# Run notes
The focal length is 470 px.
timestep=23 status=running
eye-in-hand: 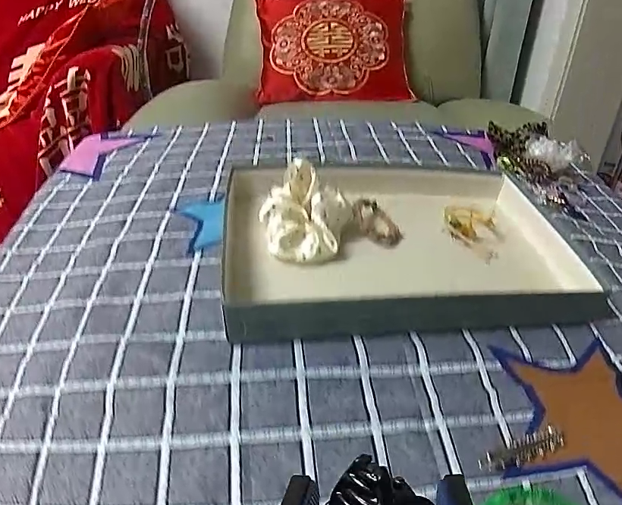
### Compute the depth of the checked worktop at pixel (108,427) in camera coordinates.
24.0 centimeters

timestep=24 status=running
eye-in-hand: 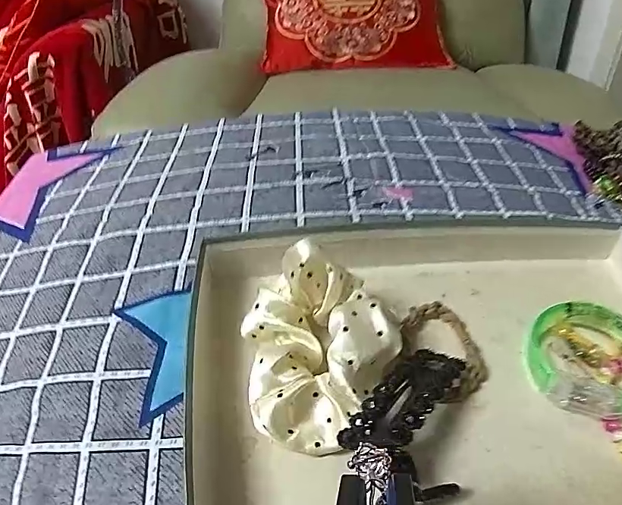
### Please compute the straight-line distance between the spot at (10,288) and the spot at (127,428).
17.3 centimeters

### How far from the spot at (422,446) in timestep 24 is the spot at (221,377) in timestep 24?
10.3 centimeters

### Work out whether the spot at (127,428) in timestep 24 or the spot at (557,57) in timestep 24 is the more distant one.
The spot at (557,57) in timestep 24

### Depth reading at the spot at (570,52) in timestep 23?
117.0 centimeters

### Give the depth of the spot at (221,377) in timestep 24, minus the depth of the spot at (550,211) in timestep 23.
-26.7 centimeters

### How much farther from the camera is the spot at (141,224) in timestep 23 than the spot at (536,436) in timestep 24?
23.2 centimeters

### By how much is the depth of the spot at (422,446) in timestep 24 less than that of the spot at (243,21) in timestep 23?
109.6 centimeters

